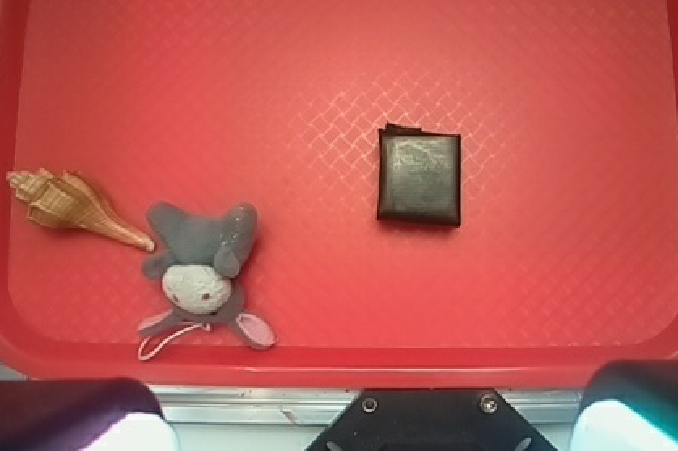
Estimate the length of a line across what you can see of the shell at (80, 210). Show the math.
Real size ≈ 2.6 cm
Edges: (76, 228), (87, 182)
Size in the image = √((87 - 76)² + (228 - 182)²) = 47 px
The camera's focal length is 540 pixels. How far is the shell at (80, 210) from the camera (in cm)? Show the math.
Depth = focal length · real size / size in the image = 540 · 2.6 / 47 = 29.9 cm
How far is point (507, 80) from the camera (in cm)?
30.4
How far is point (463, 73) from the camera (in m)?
0.305
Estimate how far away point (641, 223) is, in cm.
29.3
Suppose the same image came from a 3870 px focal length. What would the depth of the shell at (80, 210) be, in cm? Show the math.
Depth = focal length · real size / size in the image = 3870 · 2.6 / 47 = 214.1 cm
